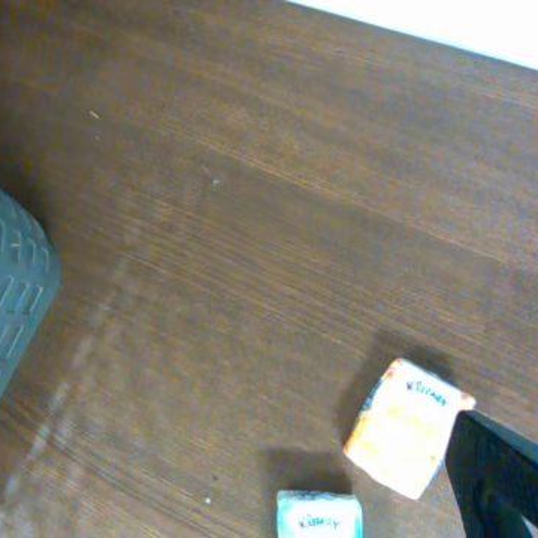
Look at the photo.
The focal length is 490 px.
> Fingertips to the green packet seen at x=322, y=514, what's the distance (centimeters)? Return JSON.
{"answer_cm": 26.1}
